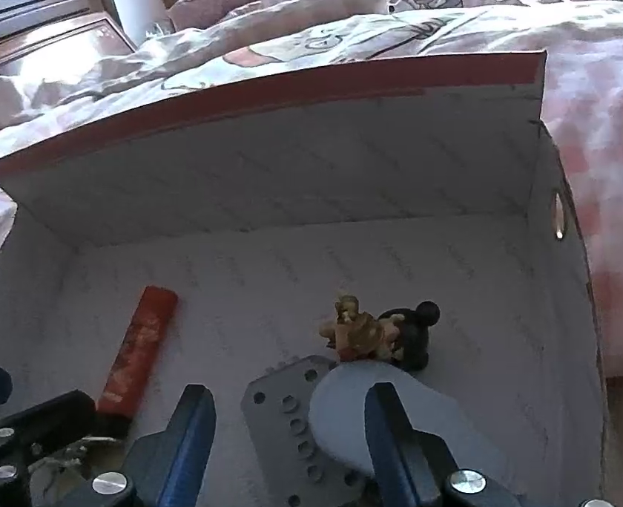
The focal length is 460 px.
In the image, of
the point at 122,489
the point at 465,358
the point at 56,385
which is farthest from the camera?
the point at 56,385

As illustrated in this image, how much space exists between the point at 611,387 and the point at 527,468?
0.221ft

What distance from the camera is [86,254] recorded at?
268 mm

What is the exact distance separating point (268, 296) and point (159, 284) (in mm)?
66

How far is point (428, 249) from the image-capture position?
0.656 ft

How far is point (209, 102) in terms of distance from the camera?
0.538 feet

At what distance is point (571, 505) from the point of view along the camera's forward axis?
10.9cm

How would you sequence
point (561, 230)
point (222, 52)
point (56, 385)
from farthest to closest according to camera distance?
point (222, 52), point (56, 385), point (561, 230)

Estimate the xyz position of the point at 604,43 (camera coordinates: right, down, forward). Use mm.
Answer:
(193, -140, 231)

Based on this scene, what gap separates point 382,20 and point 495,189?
23.9 centimetres

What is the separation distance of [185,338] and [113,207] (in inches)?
3.32

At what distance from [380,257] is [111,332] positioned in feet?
0.48

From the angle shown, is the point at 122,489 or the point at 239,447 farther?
the point at 239,447

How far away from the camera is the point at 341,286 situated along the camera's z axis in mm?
202

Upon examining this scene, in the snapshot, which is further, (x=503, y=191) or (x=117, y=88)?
(x=117, y=88)

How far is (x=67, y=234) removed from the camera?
25.8 centimetres

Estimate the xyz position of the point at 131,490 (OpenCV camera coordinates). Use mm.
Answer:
(-33, 43, 71)

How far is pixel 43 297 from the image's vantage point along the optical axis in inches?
9.72

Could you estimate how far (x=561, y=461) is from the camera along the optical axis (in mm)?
133

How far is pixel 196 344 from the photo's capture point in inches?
8.17

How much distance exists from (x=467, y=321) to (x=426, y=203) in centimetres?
5.6

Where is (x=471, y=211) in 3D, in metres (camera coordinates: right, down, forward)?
(0.073, -0.020, 0.200)

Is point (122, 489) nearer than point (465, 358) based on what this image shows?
Yes
